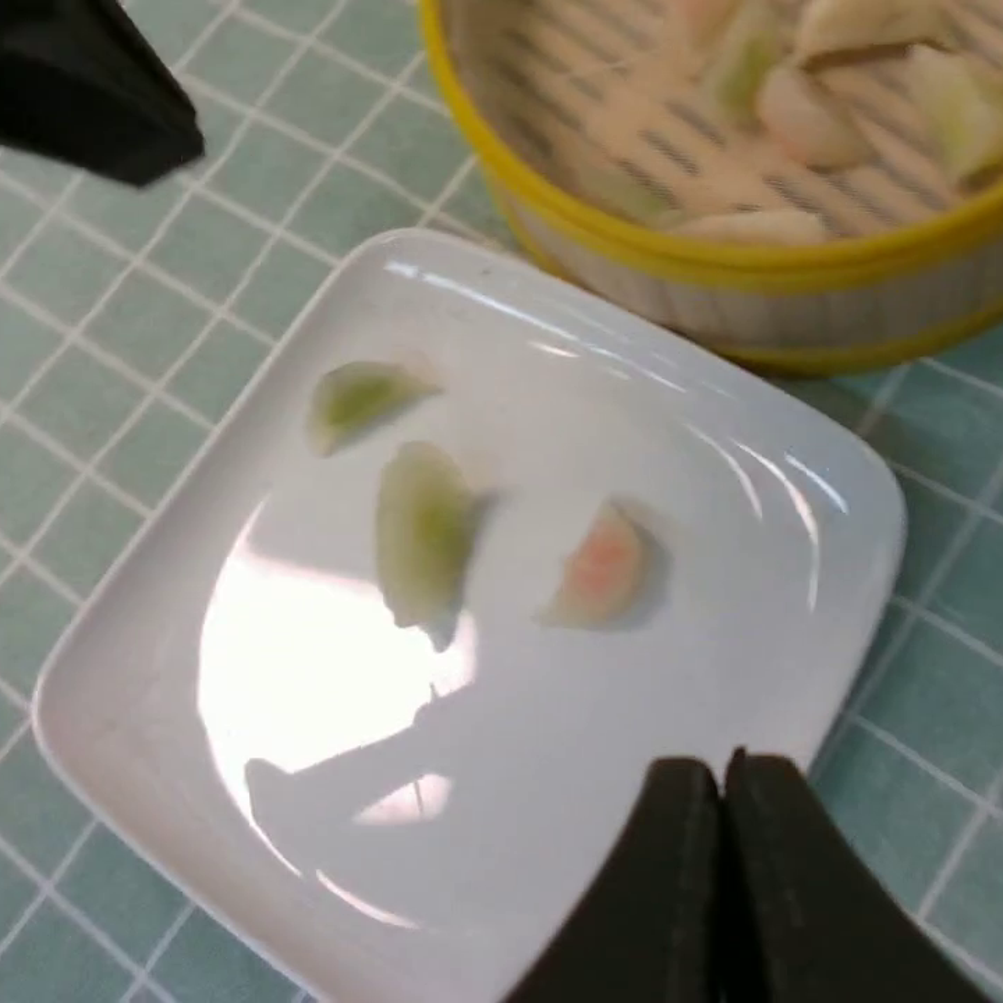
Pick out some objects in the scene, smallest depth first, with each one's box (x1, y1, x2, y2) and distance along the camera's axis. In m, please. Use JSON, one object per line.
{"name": "white dumpling", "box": [667, 209, 830, 247], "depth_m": 0.402}
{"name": "white rectangular tray", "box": [33, 231, 904, 1003], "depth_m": 0.409}
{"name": "white dumpling", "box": [541, 502, 646, 628], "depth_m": 0.418}
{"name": "white dumpling", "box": [375, 442, 475, 628], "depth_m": 0.431}
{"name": "white dumpling", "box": [756, 64, 873, 170], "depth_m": 0.436}

